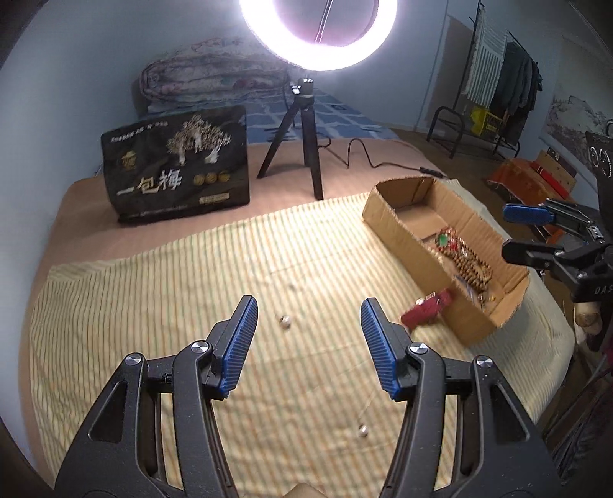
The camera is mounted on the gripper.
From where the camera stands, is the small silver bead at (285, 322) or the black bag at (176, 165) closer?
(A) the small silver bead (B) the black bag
A
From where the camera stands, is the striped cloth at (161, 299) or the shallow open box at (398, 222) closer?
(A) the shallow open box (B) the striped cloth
B
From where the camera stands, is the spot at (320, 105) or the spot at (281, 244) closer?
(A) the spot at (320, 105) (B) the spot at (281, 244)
B
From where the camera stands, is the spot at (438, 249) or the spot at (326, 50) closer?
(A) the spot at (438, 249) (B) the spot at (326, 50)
B
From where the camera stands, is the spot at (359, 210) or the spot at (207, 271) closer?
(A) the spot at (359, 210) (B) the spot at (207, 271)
B
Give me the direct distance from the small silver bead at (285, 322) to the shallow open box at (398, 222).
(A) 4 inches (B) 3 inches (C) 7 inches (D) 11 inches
C
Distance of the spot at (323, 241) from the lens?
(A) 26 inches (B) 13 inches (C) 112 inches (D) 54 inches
B
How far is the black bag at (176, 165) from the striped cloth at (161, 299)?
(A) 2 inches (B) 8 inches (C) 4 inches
B
